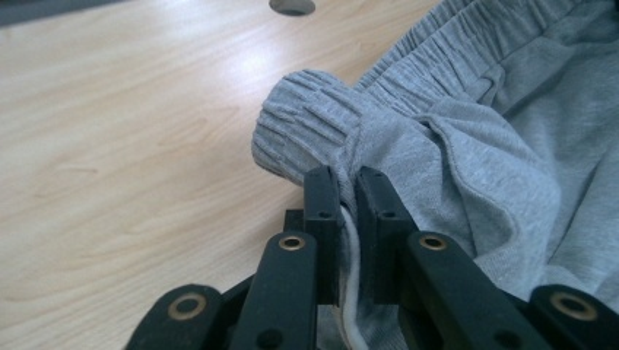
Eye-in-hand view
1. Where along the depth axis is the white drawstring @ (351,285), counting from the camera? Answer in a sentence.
The camera is 8.7 centimetres from the white drawstring @ (351,285).
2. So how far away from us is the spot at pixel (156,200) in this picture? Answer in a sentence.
I'd estimate 18.1 centimetres.
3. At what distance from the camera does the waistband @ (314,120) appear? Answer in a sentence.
It's roughly 13.5 centimetres from the lens.
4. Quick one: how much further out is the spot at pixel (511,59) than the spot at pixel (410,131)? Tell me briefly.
Roughly 6.9 centimetres.
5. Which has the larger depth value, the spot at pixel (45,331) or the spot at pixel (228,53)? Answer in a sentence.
That would be the spot at pixel (228,53).
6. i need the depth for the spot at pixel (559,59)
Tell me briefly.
Close to 18.8 centimetres.
